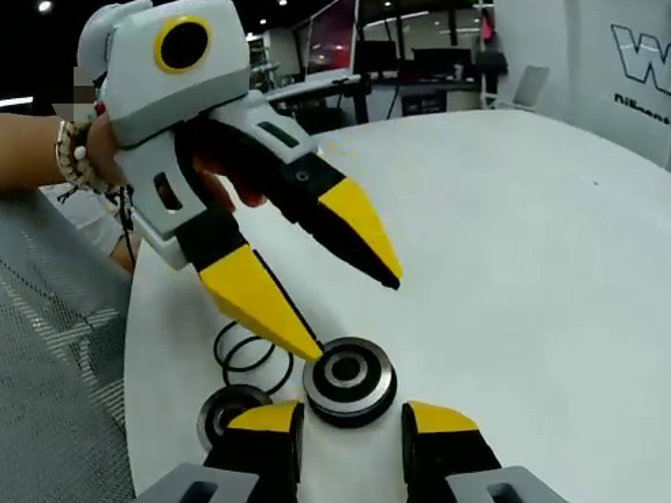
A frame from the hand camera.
Looking at the spot at (498, 285) and the spot at (493, 423), the camera sits closer to the spot at (493, 423).
From the spot at (366, 348) to the spot at (498, 285) it is 11.0 cm.
The spot at (494, 53) is at a depth of 162.8 cm.
